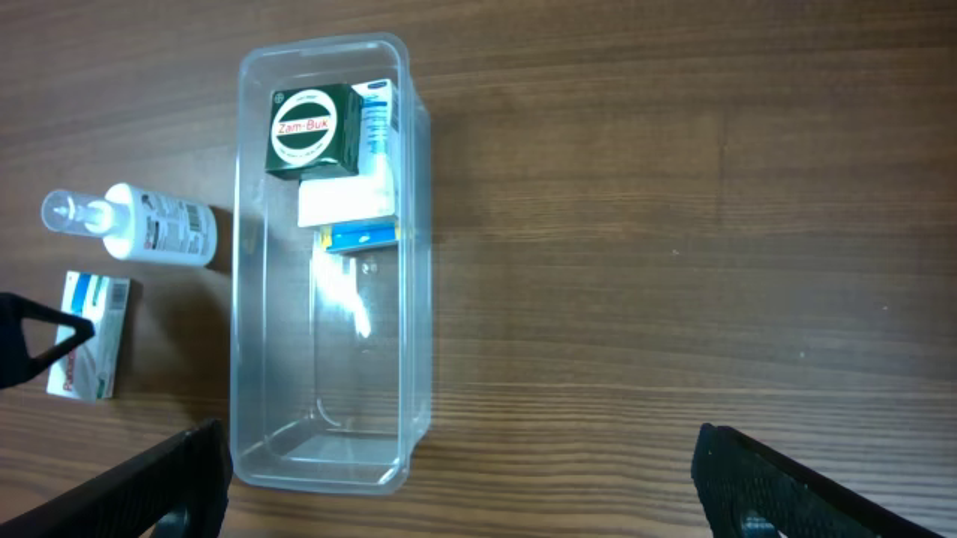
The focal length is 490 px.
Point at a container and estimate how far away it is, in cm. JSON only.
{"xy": [331, 383], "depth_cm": 43.4}
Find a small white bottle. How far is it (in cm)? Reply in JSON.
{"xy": [154, 226], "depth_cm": 39.1}
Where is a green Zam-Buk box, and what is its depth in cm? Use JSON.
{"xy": [317, 112], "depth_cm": 34.4}
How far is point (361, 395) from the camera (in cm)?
42.8
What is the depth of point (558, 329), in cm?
40.1
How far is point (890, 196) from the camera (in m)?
0.36
